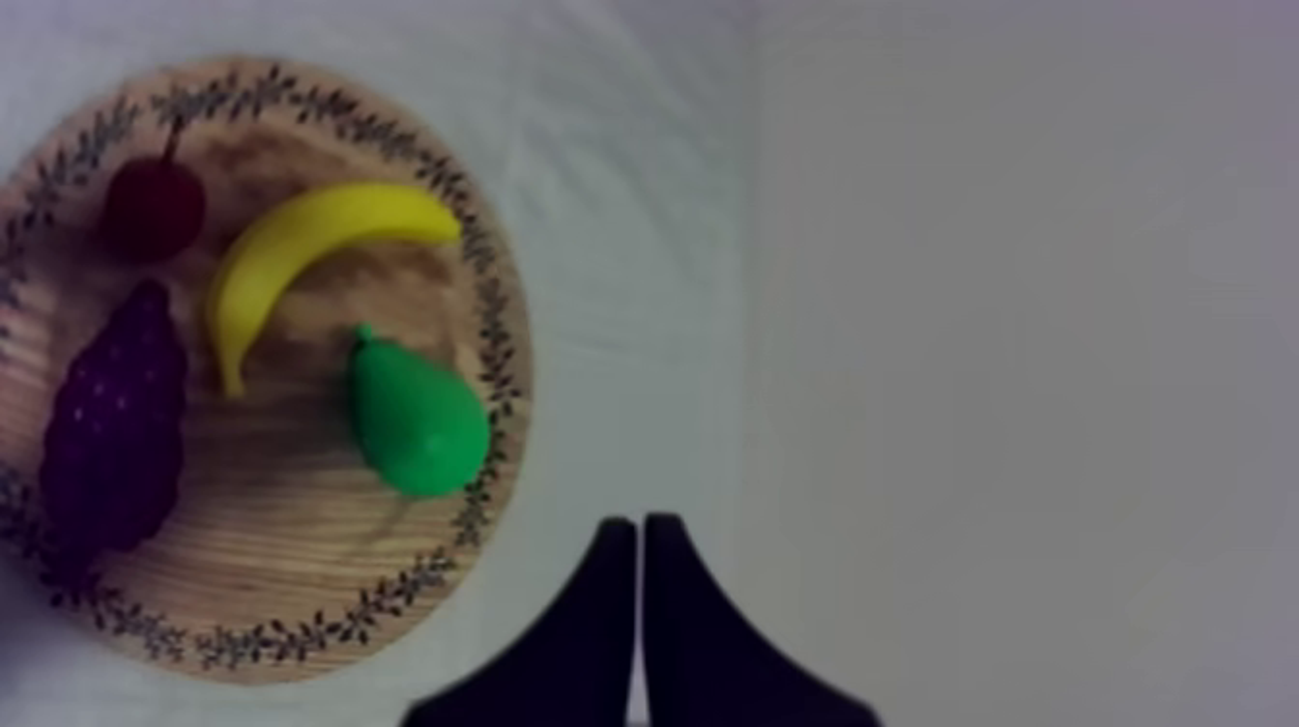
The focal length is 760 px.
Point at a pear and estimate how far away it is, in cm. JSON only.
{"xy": [416, 416], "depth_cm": 32.2}
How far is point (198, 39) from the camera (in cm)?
28.6
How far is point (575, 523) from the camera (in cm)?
45.4
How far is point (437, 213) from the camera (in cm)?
35.5
